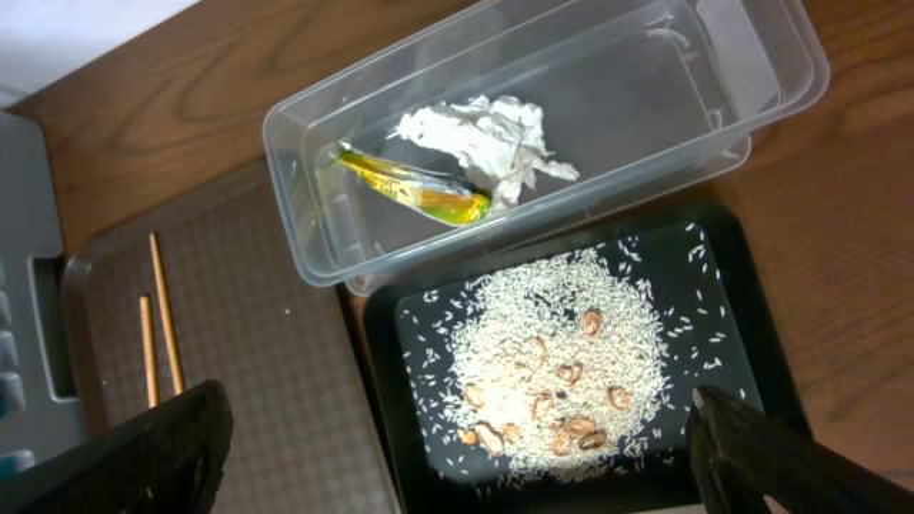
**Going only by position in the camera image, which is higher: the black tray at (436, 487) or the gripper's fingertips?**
the gripper's fingertips

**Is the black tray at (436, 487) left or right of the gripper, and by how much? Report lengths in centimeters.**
left 1.5 centimeters

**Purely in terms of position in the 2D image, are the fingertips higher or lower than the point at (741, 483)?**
higher

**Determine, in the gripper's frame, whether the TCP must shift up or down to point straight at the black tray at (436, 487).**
down

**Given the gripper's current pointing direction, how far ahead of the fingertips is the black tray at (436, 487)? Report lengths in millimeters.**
187 millimeters

